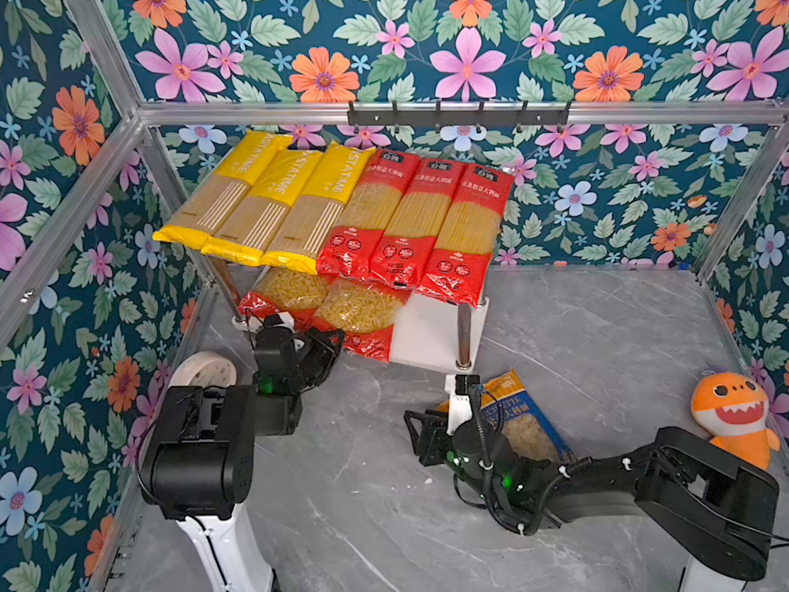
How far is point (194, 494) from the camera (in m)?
0.511
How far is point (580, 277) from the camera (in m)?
1.228
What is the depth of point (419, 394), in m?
1.025
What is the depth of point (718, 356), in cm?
107.4
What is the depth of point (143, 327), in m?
1.035
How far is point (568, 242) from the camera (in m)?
1.217
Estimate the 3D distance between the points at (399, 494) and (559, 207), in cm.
68.4
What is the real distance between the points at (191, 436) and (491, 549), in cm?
51.2
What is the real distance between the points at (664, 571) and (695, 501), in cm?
44.4
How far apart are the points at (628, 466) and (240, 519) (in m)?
0.416
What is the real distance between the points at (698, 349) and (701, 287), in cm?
24.5
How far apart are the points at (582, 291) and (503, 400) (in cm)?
39.2
